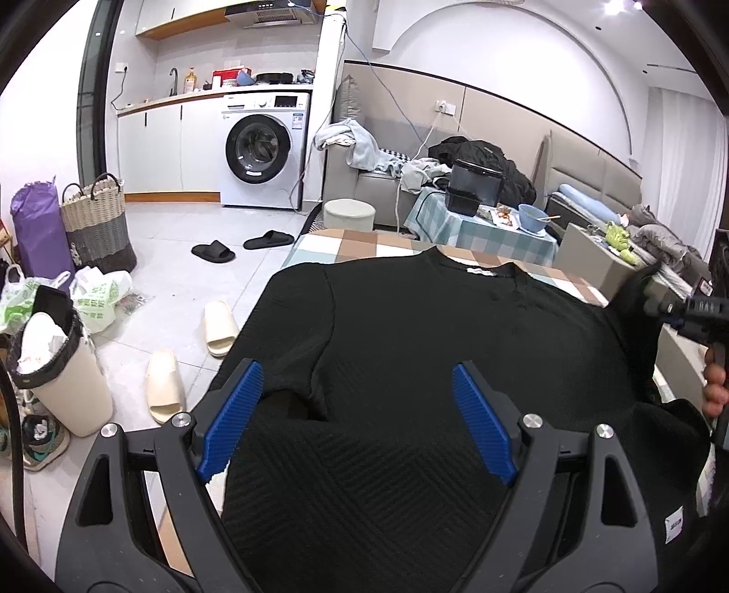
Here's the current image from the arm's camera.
Distance, point (332,283) to point (169,386) (m)? approximately 0.73 meters
Of point (335,152) and point (169,386), which has the smaller depth? point (169,386)
Is the camera closer to point (332,283) than to point (199,169)? Return a boolean. true
How far apart, point to point, are point (428,137) and point (562,218) (m)? approximately 1.53 meters
Next: point (374,259) or point (562,218), which is closer to the camera? point (374,259)
Checking: how far is point (428,137) from my camera right now (m)? approximately 2.29 meters
